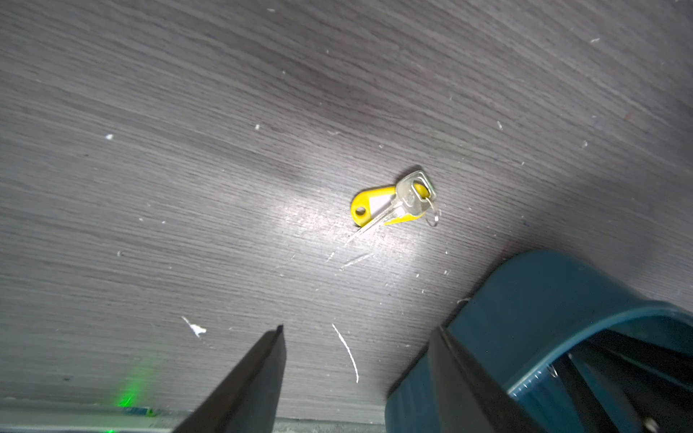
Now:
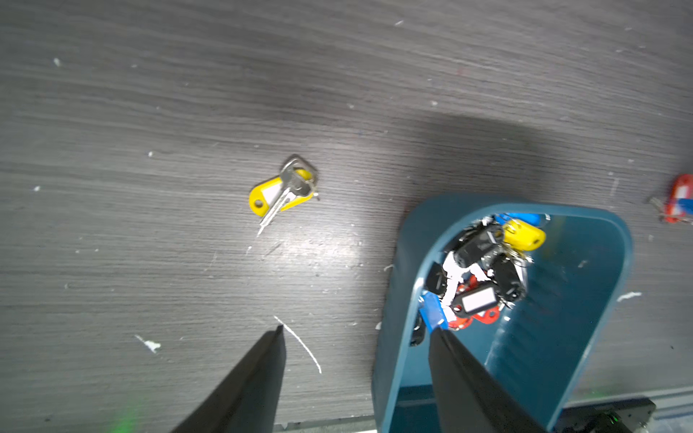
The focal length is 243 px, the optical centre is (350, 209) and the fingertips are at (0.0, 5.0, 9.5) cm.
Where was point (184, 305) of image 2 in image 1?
[243, 297]
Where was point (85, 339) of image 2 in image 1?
[127, 310]
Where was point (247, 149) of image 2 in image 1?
[369, 147]
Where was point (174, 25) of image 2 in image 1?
out of view
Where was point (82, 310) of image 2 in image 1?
[130, 281]
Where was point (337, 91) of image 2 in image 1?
[492, 104]
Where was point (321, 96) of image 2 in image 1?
[473, 106]
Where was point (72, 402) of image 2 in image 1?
[97, 367]
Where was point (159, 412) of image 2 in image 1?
[186, 390]
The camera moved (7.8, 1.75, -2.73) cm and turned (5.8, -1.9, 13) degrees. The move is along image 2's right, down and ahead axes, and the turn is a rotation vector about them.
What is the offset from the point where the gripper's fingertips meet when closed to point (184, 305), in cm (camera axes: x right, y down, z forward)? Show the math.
Same point in image 1: (243, 297)
Lens distortion: small
Without the rotation = (243, 297) rotated by (-5.8, 1.9, -13) degrees = (274, 347)
Disparity in x = 274 - 184 = 90 px
Pixels from centre = 274 - 350 = -76 px
Depth = (focal length × move right - pixels from centre × move ahead) / disparity = (243 × 7.8 - (-76) × (-2.73)) / 90 = (1895.4 - 207.48) / 90 = 1687.92 / 90 = 18.8 cm
Right of the camera ≈ -12.9 cm
Down from the camera ≈ 6.9 cm
Offset = (right, down, depth) - fingertips = (-12.9, 6.9, 18.8) - (0.0, 5.0, 9.5) = (-12.9, 1.9, 9.3) cm
Between the fingers? no
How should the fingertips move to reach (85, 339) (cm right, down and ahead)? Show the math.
Same point in image 1: (127, 310)
Lens distortion: small
Without the rotation = (127, 310) rotated by (-5.8, 1.9, -13) degrees = (161, 386)
Disparity in x = 161 - 85 = 76 px
Pixels from centre = 161 - 350 = -189 px
Depth = (focal length × move right - pixels from centre × move ahead) / disparity = (243 × 7.8 - (-189) × (-2.73)) / 76 = (1895.4 - 515.97) / 76 = 1379.43 / 76 = 18.2 cm
Right of the camera ≈ -20.0 cm
Down from the camera ≈ 9.1 cm
Offset = (right, down, depth) - fingertips = (-20.0, 9.1, 18.2) - (0.0, 5.0, 9.5) = (-20.0, 4.1, 8.7) cm
Between the fingers? no
